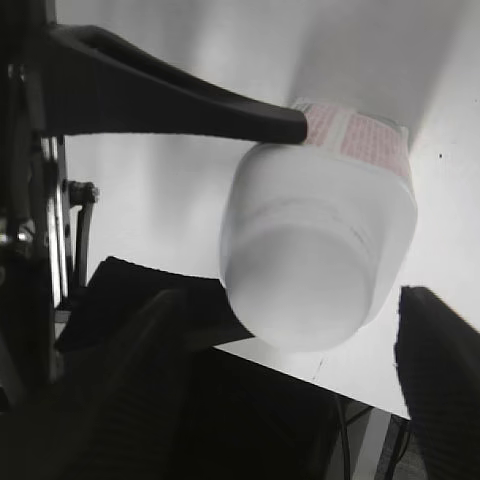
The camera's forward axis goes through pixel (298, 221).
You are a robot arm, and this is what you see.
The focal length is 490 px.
(1) If the gripper had to move its fingertip point to the bottle, what x, y, z displacement in centimeters along the camera axes (x right, y down, z forward) would that be?
Solution: (0.6, -2.6, 0.1)
